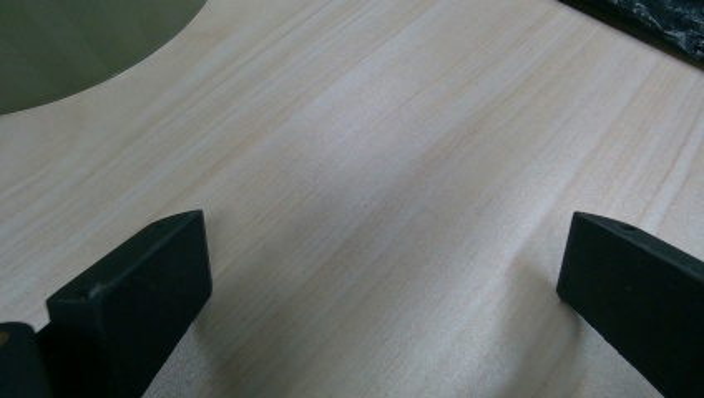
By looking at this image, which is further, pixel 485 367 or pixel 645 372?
pixel 485 367

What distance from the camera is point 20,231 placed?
0.343 ft

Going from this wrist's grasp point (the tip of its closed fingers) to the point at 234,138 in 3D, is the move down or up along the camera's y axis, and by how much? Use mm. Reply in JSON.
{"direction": "up", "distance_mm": 28}

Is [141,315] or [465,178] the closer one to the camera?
[141,315]

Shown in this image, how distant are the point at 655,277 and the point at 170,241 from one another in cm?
9.0

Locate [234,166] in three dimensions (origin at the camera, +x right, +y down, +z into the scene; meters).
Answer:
(-0.037, -0.010, 0.114)

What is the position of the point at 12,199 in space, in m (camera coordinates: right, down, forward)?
(-0.103, 0.000, 0.109)

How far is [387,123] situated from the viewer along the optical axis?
0.400 ft

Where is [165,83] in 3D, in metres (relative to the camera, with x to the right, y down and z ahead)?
(-0.068, -0.042, 0.130)

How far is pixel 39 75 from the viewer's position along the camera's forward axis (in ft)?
0.38

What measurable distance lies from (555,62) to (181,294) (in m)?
0.15

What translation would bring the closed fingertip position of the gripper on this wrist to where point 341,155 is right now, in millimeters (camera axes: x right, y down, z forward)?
(-13, -22, 3)

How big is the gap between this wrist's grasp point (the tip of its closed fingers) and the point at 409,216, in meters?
0.01

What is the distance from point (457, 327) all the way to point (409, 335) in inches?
0.50

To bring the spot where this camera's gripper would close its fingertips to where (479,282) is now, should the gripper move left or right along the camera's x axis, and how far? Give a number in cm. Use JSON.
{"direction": "right", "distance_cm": 2.5}

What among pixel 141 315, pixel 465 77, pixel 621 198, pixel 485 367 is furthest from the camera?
pixel 465 77

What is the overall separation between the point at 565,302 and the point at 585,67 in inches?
3.60

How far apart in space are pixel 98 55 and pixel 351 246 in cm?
10.9

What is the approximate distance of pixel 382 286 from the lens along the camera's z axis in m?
0.10

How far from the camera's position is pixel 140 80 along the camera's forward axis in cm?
13.1

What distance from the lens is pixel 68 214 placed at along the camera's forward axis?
10.7cm

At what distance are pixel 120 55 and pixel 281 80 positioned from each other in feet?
0.19

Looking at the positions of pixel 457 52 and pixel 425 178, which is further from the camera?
pixel 457 52

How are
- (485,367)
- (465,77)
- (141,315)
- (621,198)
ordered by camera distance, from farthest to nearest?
(465,77) → (621,198) → (485,367) → (141,315)

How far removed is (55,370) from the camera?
0.05 meters

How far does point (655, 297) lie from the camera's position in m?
0.06

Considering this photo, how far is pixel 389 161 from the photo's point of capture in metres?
0.12
